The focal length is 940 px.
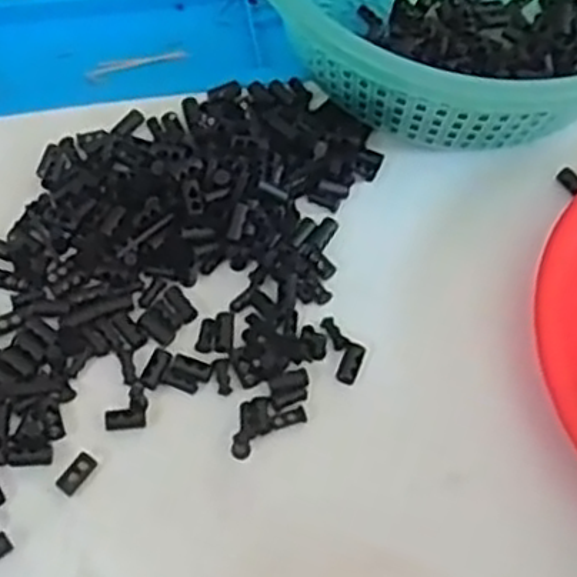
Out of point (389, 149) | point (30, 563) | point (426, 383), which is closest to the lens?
point (30, 563)

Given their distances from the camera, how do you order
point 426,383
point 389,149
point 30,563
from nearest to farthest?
point 30,563 → point 426,383 → point 389,149

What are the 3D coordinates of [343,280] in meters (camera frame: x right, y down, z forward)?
(0.027, -0.004, 0.460)

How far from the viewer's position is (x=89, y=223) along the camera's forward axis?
45.6cm

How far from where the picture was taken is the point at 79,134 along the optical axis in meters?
0.493

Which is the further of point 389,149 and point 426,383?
point 389,149

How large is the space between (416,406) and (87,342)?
15.3 cm

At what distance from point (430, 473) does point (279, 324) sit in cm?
9.6

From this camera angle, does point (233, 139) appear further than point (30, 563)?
Yes

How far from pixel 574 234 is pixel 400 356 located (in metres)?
0.107

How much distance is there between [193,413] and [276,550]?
0.069m

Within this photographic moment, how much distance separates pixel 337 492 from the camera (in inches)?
16.19

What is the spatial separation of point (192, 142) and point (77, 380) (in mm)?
136

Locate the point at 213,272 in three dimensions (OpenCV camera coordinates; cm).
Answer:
(-3.7, -0.8, 45.8)

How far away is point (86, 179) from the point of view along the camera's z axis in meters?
0.471

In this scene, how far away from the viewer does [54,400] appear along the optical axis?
420mm

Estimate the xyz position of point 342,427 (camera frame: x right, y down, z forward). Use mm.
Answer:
(24, 62, 423)

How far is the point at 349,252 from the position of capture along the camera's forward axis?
0.468m

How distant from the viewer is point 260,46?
0.549m

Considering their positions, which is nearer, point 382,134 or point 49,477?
point 49,477

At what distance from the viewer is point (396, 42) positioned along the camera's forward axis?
523 mm

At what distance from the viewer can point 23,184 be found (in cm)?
46.9

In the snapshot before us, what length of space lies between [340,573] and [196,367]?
0.109 metres
